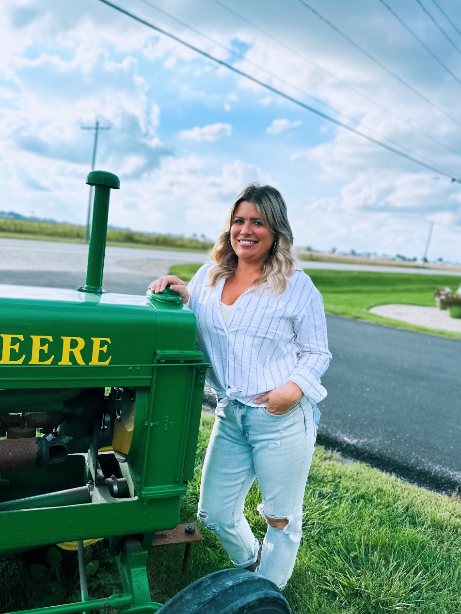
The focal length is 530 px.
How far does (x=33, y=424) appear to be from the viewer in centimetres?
174

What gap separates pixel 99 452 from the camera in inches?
82.9

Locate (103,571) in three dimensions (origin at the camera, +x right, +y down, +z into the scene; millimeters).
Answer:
(-560, 1167, 2337)

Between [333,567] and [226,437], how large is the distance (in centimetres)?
98

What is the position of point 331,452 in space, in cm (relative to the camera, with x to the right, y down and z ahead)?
(79, 114, 410)

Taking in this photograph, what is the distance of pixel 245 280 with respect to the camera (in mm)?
2096

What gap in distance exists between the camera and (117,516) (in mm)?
1721

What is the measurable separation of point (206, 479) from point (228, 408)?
340mm

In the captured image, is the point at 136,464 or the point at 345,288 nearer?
the point at 136,464

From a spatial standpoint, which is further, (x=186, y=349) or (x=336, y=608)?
(x=336, y=608)

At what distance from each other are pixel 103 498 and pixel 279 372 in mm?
759

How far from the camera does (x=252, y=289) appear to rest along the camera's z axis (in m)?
1.99

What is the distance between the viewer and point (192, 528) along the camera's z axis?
2205 millimetres

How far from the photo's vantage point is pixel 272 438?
1992 mm

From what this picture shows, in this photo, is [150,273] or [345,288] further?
[345,288]

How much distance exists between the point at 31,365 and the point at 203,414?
316 cm

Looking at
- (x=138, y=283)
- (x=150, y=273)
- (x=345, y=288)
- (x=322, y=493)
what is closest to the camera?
(x=322, y=493)

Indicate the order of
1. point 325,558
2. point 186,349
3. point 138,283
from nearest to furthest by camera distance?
point 186,349
point 325,558
point 138,283

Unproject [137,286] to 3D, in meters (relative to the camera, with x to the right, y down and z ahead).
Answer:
(-2.41, -0.52, 13.80)

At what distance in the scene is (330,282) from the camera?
27.2 m

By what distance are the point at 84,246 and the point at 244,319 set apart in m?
30.5

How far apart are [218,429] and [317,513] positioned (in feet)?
3.82

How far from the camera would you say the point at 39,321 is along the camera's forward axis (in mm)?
1502
